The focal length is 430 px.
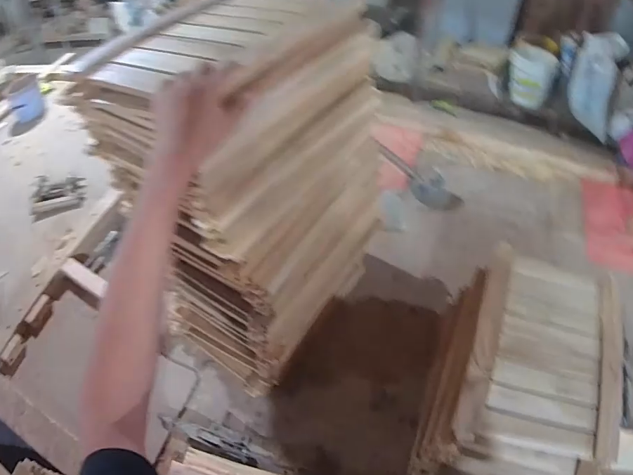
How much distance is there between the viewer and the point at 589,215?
117.6 centimetres

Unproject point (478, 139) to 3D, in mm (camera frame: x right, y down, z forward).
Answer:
(590, -364, 1493)

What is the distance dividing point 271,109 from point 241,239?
0.19 m

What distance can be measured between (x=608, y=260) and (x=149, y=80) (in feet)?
4.16

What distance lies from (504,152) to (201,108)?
4.262 ft

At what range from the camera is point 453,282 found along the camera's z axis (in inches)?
41.94

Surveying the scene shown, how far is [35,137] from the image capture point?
68.01 inches

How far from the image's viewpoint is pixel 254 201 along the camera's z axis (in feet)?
2.02

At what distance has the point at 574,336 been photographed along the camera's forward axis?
0.71 m

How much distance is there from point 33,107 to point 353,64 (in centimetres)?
193.0

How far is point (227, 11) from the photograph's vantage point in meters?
0.66

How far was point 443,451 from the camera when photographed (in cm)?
61.7

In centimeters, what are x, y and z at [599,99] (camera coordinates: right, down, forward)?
(194.2, -97.6, 243.9)

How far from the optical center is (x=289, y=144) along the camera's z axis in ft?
2.08

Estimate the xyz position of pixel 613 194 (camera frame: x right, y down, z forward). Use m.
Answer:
(1.045, -0.153, 1.272)

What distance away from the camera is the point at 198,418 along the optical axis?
0.86 m

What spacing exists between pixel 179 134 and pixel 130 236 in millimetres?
109
